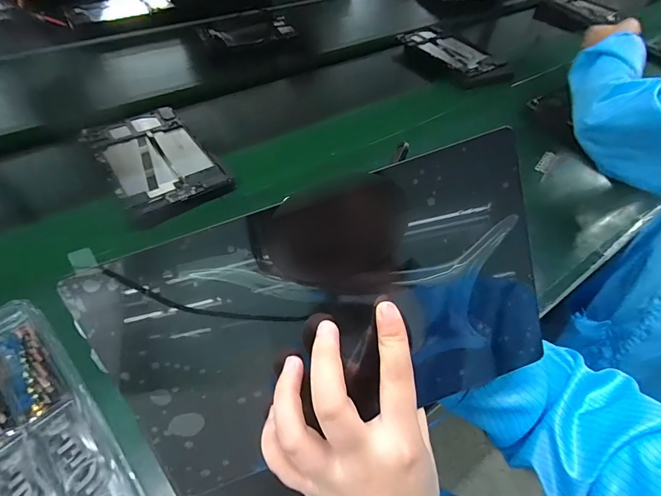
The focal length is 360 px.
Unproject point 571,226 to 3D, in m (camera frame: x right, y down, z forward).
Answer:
(0.399, -0.036, 0.602)

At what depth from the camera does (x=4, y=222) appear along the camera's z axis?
0.85 meters

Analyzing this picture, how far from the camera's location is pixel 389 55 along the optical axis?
93.9 centimetres

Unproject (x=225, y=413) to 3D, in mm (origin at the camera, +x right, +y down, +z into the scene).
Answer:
(-61, 96, 210)

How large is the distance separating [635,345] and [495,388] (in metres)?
0.43

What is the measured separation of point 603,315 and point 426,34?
0.77 meters

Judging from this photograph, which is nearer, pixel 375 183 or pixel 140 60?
pixel 375 183

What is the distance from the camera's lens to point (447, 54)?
34.29 inches

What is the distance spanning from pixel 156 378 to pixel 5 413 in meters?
0.28

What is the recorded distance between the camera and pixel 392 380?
0.638 ft

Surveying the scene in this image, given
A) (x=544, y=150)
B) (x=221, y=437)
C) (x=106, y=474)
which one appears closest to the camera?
(x=221, y=437)

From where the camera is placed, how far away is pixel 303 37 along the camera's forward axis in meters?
1.51

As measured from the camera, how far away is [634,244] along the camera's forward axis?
567 mm

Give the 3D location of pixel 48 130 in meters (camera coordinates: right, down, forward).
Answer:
(-0.870, -0.363, 1.120)

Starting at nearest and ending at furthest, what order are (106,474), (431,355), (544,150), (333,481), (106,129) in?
(333,481)
(431,355)
(106,474)
(106,129)
(544,150)

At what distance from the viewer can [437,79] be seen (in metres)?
0.88

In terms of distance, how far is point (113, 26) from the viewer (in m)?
0.93

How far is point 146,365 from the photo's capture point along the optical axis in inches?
7.60

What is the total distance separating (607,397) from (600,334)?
0.38 metres

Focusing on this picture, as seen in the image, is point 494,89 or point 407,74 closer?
point 494,89

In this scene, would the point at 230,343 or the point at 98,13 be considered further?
the point at 98,13

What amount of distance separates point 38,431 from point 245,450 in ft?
0.83

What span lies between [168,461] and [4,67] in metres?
1.26
